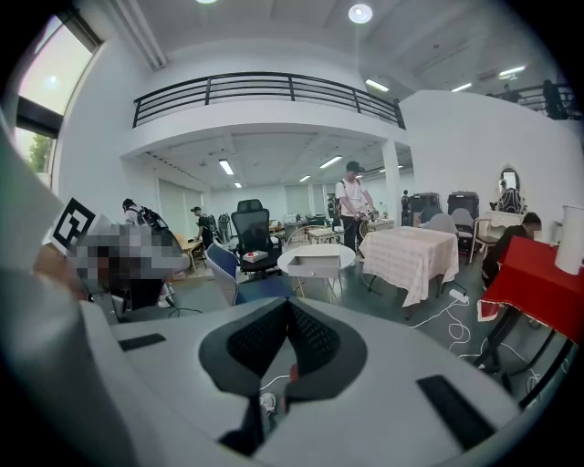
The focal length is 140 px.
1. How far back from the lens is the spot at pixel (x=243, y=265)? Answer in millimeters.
1396 mm
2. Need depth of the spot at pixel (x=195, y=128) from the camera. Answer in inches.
59.7 in
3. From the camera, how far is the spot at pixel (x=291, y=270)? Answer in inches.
24.9 in
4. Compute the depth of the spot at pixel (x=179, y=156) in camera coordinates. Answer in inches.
101.3 in
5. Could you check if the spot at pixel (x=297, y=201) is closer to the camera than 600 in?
yep
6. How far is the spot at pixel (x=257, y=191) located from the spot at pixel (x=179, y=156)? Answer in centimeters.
350.1 cm
